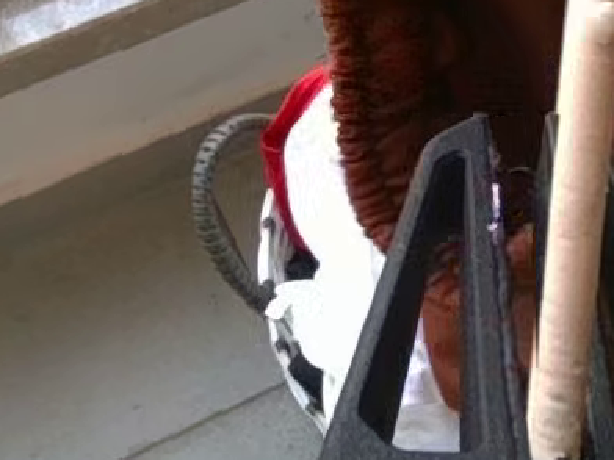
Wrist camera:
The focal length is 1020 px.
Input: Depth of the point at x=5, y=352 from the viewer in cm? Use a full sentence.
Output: In camera coordinates, the point at x=5, y=352 has a depth of 98.9cm.
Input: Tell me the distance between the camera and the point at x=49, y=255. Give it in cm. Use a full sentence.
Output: Relative to the camera, the point at x=49, y=255 sits at a depth of 102.2cm.
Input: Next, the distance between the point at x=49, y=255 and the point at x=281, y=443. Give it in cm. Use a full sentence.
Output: The distance from the point at x=49, y=255 to the point at x=281, y=443 is 29.3cm.
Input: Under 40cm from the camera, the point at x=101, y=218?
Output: Nope
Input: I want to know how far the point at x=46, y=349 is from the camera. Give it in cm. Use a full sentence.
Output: In this image, the depth of the point at x=46, y=349 is roughly 98.6cm.
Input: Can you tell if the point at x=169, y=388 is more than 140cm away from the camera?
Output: Nope
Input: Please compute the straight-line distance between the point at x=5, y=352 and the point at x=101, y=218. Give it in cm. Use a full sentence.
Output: The estimated distance from the point at x=101, y=218 to the point at x=5, y=352 is 15.3cm.
